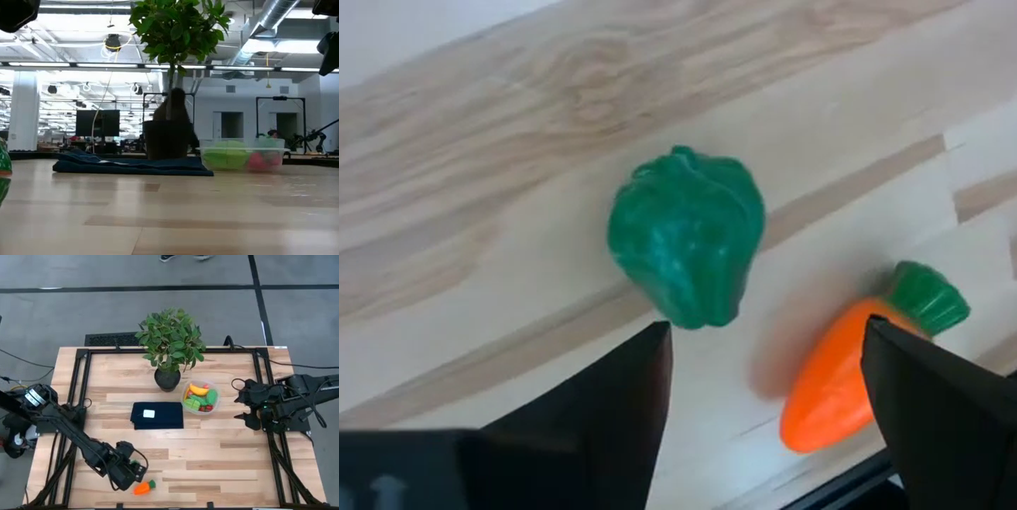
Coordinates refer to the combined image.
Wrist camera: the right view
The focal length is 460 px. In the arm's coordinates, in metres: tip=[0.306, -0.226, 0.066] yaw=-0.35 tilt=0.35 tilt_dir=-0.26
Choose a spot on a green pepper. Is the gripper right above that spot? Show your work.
Green pepper: pixel (685, 235)
Going straight down, the gripper lands at: (720, 292)
Error right in the image ≈ -0.010 m
Error up in the image ≈ 0.019 m
Image right, in the arm's axes = (cos(yaw), sin(yaw)) = (cos(-0.35), sin(-0.35)) = (0.939, -0.343)
Image up, in the arm's axes = (-sin(yaw), cos(yaw)) = (0.343, 0.939)
Move = error right × image right + error up × image up = -0.010 × (0.939, -0.343) + 0.019 × (0.343, 0.939) = (-0.003, 0.021) m
New position = tip + move = (0.306, -0.226) + (-0.003, 0.021) = (0.303, -0.205) m
Distance to move = √((-0.003)² + 0.021²) = 0.021 m
Lined up (within 0.02 m)? 0.021 ≥ 0.02, so no
